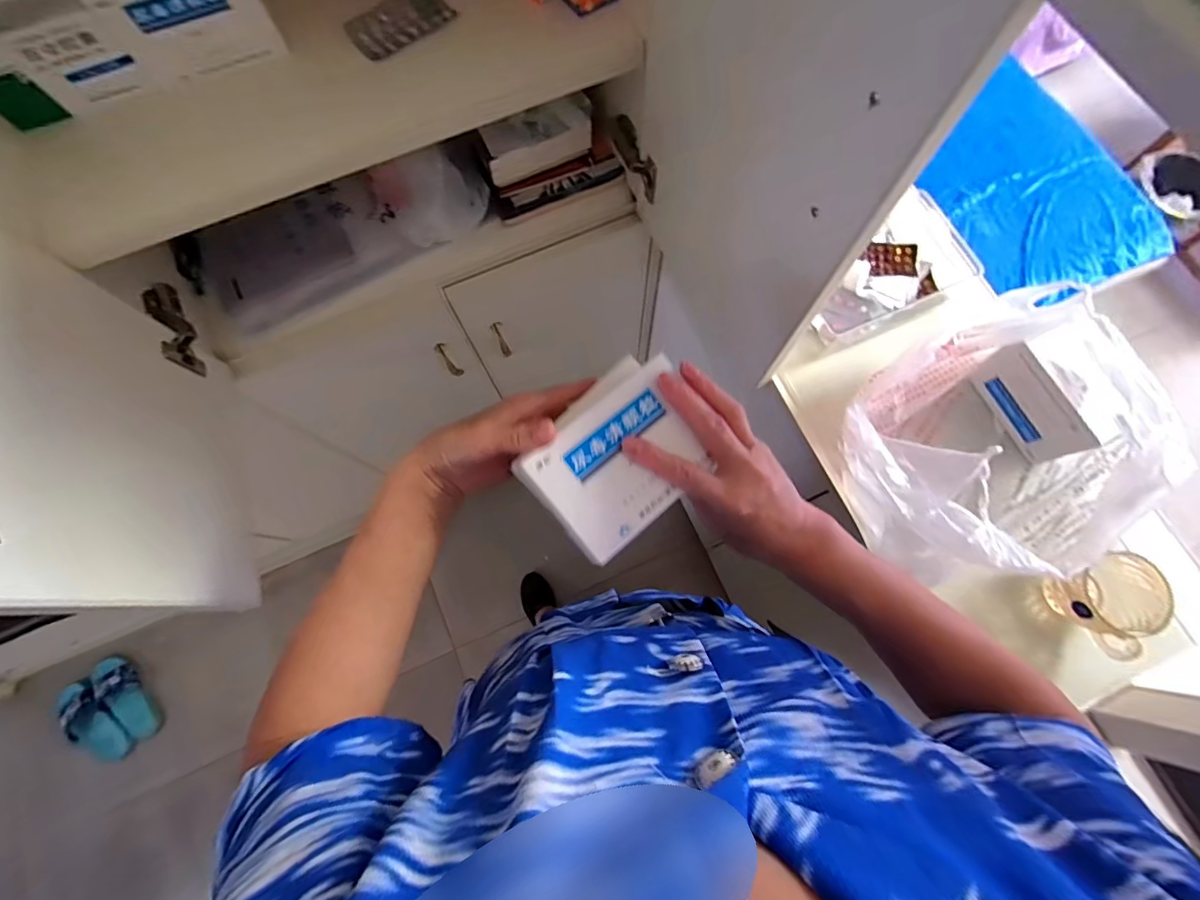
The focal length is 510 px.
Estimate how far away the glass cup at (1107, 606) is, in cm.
51.1
